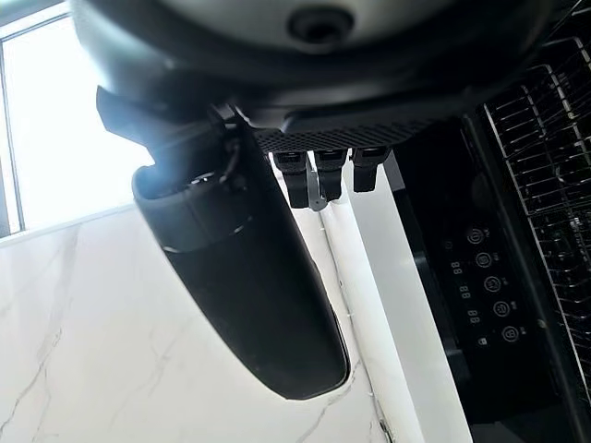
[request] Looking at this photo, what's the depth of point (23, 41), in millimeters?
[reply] About 1037 mm.
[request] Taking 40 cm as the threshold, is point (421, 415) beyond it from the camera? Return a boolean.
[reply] False
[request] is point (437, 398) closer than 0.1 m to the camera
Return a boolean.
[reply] False
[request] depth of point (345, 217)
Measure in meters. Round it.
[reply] About 0.28 m.
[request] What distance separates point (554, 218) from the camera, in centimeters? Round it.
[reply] About 29 cm.
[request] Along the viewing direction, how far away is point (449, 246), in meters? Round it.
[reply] About 0.28 m.
